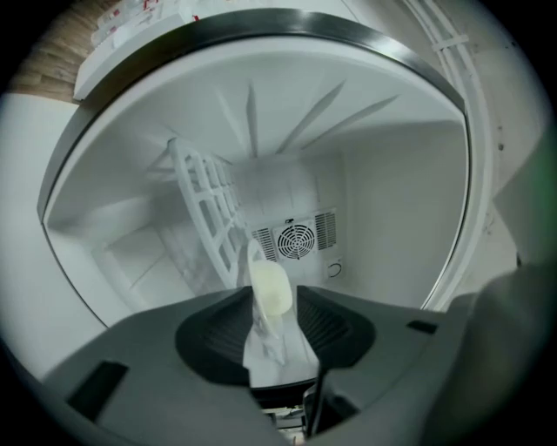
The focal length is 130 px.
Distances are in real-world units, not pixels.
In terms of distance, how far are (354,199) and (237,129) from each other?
244mm

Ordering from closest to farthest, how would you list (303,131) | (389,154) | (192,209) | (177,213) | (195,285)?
(192,209), (303,131), (389,154), (177,213), (195,285)

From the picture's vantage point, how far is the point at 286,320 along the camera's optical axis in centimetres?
26.7

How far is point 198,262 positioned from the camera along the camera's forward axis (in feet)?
0.847

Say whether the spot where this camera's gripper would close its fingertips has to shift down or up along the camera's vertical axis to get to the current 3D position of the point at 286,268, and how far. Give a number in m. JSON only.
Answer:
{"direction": "down", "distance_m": 0.057}

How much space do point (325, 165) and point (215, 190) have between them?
20.9 centimetres

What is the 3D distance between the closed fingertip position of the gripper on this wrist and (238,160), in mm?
170

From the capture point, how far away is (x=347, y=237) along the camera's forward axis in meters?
0.289

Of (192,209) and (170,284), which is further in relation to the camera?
(170,284)

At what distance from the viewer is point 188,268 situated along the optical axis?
244mm

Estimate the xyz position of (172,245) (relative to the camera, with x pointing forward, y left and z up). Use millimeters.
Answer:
(218, 208, -47)

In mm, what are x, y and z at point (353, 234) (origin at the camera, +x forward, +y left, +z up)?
(266, -169, -29)

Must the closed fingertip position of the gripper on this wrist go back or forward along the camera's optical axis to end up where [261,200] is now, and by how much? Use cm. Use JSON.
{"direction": "forward", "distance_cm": 12.9}

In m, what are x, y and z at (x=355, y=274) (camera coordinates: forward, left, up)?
(0.284, -0.193, -0.131)

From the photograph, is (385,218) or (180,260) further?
(180,260)

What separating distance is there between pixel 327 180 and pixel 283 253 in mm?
176

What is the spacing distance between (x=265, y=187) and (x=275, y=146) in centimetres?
9.5

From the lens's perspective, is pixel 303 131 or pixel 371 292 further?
pixel 371 292

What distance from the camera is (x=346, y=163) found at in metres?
0.226

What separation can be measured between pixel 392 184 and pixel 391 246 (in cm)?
10.1

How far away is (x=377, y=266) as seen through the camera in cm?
21.1

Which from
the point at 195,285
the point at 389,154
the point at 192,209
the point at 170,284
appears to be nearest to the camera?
the point at 192,209

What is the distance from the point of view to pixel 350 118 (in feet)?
0.258

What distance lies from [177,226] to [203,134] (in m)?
0.232

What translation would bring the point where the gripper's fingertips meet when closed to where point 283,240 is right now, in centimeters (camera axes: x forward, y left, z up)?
(15.4, -0.4, 1.5)

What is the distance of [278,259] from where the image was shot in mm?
283

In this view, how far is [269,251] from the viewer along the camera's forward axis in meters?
0.275
